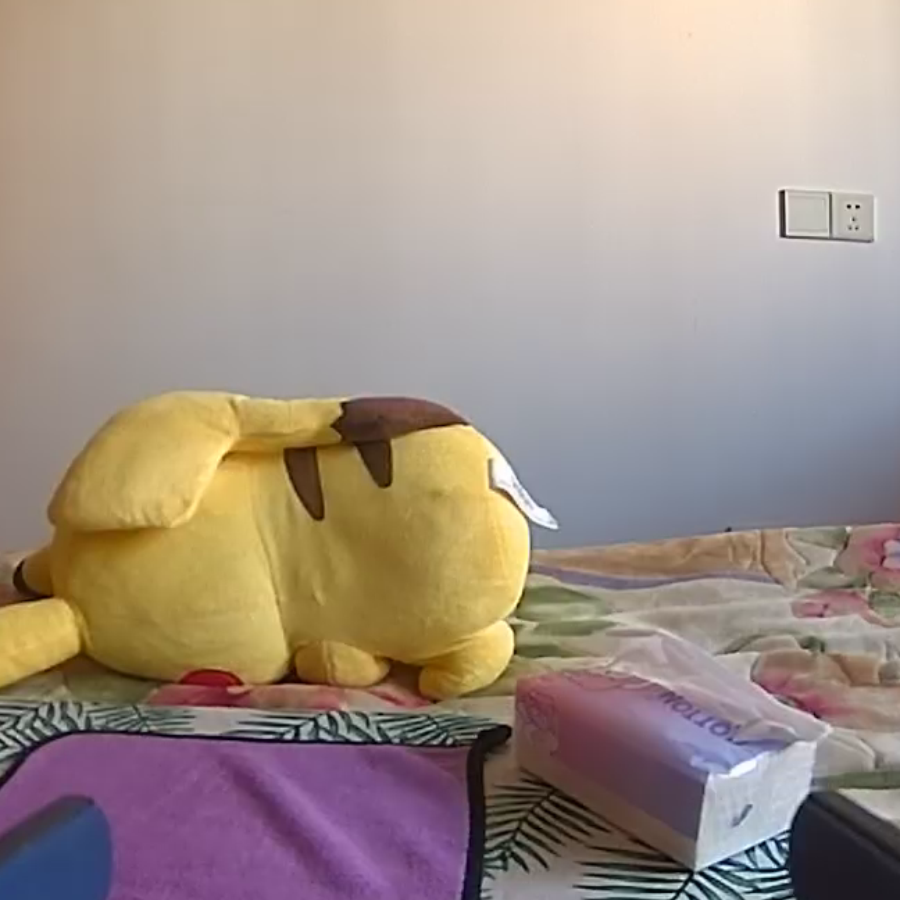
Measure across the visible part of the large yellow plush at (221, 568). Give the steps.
Physical size ≈ 21.6 cm
Edges: (221, 670), (223, 394)
Size in the image = √((223 − 221)² + (670 − 394)²) = 276 px
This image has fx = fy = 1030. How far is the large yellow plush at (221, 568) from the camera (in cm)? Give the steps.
Distance = focal length × physical size ÷ size in the image = 1030 × 21.6 ÷ 276 = 80.6 cm
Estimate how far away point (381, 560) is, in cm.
76.0
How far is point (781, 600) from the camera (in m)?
0.931
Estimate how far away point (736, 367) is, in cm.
171.1
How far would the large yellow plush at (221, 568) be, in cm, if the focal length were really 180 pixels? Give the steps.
Distance = focal length × physical size ÷ size in the image = 180 × 21.6 ÷ 276 = 14.1 cm
